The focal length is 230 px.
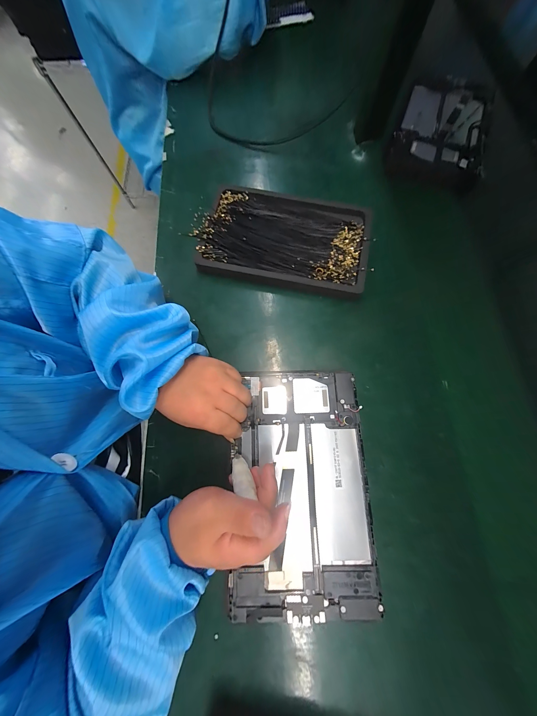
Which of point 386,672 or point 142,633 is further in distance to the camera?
point 386,672

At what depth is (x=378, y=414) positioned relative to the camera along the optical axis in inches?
11.46

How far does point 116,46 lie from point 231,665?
995 mm

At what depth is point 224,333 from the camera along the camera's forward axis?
12.85 inches

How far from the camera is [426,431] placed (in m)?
0.282

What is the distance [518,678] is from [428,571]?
0.376ft

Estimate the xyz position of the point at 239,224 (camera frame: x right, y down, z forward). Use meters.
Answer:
(-0.045, -0.208, 0.354)

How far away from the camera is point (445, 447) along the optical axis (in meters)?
0.278

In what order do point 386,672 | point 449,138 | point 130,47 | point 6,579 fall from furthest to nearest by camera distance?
point 130,47 > point 449,138 > point 386,672 > point 6,579

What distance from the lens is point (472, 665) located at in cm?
23.0

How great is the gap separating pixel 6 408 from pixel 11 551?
97 millimetres

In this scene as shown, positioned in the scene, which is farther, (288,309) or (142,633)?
(288,309)

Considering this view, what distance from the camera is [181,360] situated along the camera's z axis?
0.716ft

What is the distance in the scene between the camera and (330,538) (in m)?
0.236

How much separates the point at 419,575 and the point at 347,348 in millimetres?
266

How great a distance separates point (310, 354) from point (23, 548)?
312 mm

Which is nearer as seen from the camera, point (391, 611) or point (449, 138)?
point (391, 611)

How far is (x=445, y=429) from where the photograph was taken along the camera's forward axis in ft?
0.932

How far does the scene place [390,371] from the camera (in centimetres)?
30.5

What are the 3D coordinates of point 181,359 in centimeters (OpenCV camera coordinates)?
(-8.4, 0.1, 21.8)

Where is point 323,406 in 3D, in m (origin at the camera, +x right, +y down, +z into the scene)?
(0.066, 0.058, 0.272)

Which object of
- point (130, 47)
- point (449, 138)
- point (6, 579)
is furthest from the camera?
point (130, 47)

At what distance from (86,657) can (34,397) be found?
0.190 m
